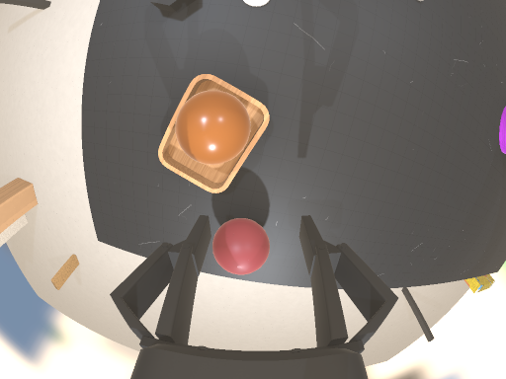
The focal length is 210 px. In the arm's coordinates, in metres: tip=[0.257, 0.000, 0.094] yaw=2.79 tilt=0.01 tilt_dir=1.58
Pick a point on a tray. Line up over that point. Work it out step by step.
Tray: pixel (219, 172)
Going straight down, the gripper lands at: (255, 199)
Error right in the image: about -0.034 m
Error up in the image: about 0.030 m
Image right, in the arm's axes = (cos(yaw), sin(yaw)) = (cos(2.79), sin(2.79)) = (-0.939, 0.344)
Image up, in the arm's axes = (-sin(yaw), cos(yaw)) = (-0.344, -0.939)
Move = error right * image right + error up * image up = -0.034 * (-0.939, 0.344) + 0.030 * (-0.344, -0.939) = (0.022, -0.040) m
Goal = tip + move = (0.257, 0.000) + (0.022, -0.040) = (0.279, -0.040) m
Distance to move = sqrt(0.022^2 + (-0.040)^2) = 0.046 m
Lined up before the move (within 0.02 m)? 0.046 >= 0.02, so no
